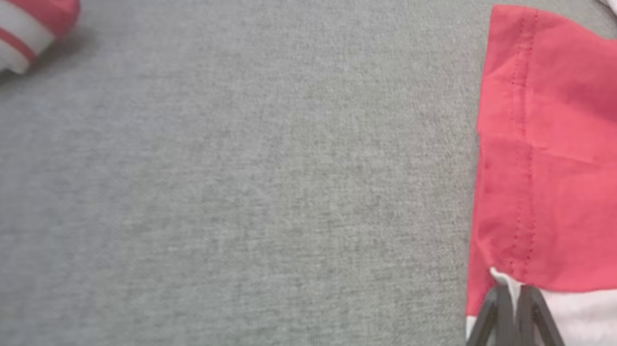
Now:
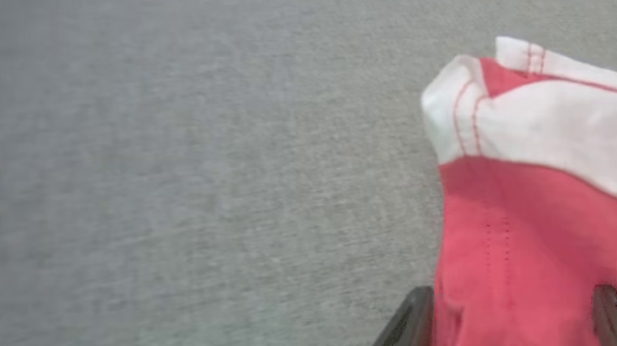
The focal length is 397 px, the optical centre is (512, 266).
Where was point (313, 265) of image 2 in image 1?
[435, 60]
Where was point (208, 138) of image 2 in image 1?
[378, 4]
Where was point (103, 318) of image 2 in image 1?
[316, 56]
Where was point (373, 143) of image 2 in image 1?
[477, 23]
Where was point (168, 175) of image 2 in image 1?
[355, 13]
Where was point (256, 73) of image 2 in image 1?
out of view
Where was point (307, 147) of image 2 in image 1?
[436, 17]
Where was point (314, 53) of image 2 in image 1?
out of view
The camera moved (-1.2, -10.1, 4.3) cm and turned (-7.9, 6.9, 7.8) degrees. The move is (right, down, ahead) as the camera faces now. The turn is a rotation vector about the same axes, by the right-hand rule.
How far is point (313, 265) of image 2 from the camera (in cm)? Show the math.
Same point in image 1: (435, 60)
Lens distortion: small
Corrected for the turn = (435, 60) rotated by (7.9, -6.9, -7.8) degrees = (340, -7)
Disparity in y = -7 - 265 = -272 px
Pixels from centre = -7 - 266 = -273 px
Depth = (focal length * move down - pixels from centre * move ahead) / disparity = (397 * (-10.1) - (-273) * 4.3) / (-272) = (-4009.7 - (-1173.9)) / (-272) = -2835.8 / (-272) = 10.4 cm
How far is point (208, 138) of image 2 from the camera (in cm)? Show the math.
Same point in image 1: (378, 4)
Lens distortion: too large to triangulate
Estimated depth ~ 11.5 cm
